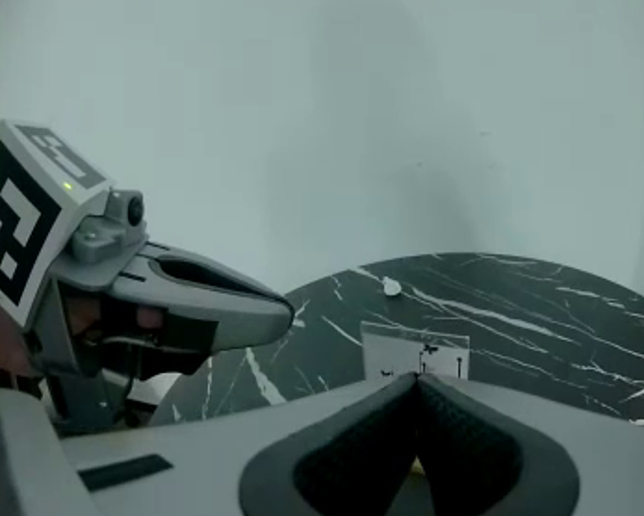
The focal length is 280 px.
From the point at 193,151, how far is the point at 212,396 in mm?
608

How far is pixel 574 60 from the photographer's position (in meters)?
0.369

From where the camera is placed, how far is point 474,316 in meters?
0.396

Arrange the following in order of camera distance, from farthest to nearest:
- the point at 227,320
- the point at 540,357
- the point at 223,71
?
the point at 223,71 > the point at 540,357 > the point at 227,320

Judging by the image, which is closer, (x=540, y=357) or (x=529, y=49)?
(x=540, y=357)

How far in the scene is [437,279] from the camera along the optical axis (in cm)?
54.0

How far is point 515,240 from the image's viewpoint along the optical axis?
22.38 inches

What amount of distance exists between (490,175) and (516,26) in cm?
35.7

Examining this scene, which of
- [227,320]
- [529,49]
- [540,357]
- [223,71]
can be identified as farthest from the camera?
[223,71]

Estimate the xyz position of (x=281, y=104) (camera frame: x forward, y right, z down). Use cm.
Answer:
(62.8, -11.1, -35.1)

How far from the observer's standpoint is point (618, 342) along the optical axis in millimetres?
227

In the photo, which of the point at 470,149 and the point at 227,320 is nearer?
the point at 227,320

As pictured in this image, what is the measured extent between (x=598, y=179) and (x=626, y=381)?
1.779 feet

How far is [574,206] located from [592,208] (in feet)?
0.192

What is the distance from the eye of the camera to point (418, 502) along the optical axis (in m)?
0.192

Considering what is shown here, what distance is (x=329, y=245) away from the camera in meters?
0.721

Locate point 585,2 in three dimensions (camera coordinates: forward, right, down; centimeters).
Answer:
(30.1, 54.1, -61.0)

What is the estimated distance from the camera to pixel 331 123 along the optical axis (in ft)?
2.004

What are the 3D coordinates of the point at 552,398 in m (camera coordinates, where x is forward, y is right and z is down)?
(0.218, 0.236, 0.163)

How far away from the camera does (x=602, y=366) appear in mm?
214

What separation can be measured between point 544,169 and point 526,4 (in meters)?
0.399

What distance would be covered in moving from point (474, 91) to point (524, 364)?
55.8 centimetres
